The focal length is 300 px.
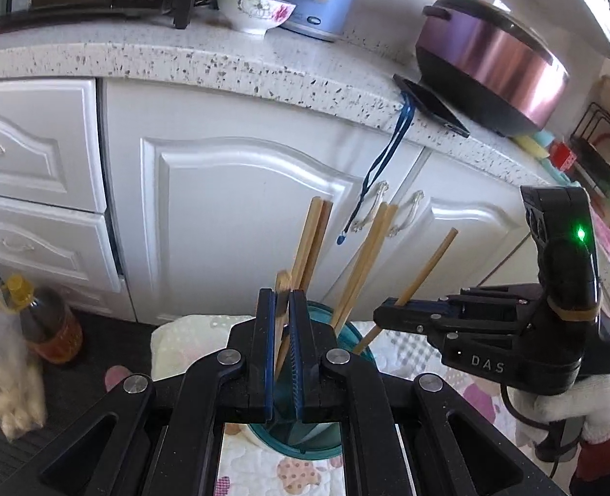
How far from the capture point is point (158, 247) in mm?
494

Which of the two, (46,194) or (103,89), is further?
(46,194)

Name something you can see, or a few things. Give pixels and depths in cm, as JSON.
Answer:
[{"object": "teal cup", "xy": [349, 338], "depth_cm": 25.1}, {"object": "quilted mat", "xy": [284, 485], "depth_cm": 24.3}]

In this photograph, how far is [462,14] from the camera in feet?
1.21

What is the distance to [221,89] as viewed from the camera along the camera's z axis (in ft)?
0.95

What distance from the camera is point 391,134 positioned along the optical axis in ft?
1.15

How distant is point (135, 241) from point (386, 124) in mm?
448

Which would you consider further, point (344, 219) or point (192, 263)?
point (192, 263)

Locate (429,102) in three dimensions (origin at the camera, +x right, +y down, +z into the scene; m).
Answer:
(0.180, -0.200, 0.360)

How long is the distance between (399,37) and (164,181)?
27.72 inches

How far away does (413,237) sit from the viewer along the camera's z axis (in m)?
0.55

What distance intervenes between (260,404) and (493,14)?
59.7cm

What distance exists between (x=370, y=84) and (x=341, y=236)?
0.777 ft

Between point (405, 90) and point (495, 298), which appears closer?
point (495, 298)

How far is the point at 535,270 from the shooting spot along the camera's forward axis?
57.8cm

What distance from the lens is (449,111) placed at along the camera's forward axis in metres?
0.37

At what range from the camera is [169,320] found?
0.71m

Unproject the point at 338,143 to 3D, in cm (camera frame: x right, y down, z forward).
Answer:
(4.5, -13.5, 37.3)
